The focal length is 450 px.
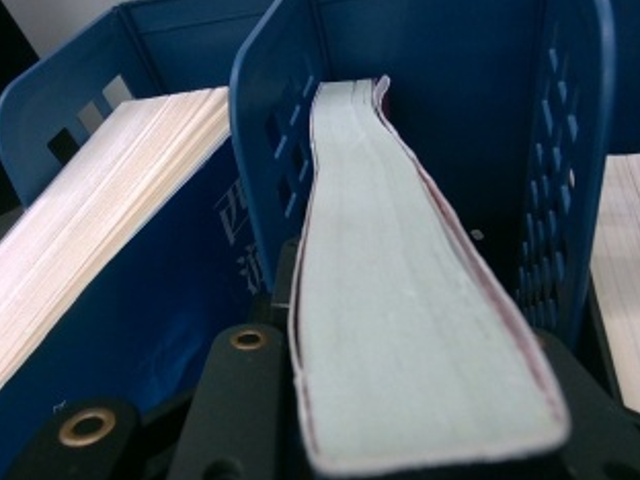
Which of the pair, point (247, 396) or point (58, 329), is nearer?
point (247, 396)

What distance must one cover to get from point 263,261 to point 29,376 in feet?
0.19

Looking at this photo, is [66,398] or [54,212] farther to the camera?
[54,212]

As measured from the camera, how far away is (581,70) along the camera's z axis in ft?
0.34

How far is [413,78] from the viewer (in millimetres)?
179

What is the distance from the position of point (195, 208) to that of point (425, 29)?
10.6 centimetres

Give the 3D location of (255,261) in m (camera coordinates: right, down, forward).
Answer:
(-0.027, 0.009, 0.186)

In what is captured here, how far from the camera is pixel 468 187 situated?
21.3 centimetres

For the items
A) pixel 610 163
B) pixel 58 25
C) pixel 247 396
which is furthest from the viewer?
pixel 58 25

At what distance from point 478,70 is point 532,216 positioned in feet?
0.20

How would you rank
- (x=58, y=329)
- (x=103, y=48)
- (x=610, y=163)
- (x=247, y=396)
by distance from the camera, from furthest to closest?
(x=103, y=48) > (x=610, y=163) > (x=58, y=329) > (x=247, y=396)

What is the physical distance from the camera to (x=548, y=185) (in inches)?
5.85

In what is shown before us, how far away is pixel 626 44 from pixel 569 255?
8.9 centimetres

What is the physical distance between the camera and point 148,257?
127mm

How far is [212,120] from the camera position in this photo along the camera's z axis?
155mm

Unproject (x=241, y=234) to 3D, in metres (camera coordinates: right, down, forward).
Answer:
(-0.030, -0.002, 0.170)

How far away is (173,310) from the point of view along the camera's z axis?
0.14 meters

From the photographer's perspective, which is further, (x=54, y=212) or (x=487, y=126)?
(x=487, y=126)

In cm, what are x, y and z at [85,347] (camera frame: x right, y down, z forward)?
(-6.0, 2.7, 11.3)

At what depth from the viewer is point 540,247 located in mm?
159

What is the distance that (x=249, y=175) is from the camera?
4.63 inches

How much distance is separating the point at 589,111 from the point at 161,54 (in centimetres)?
17.1
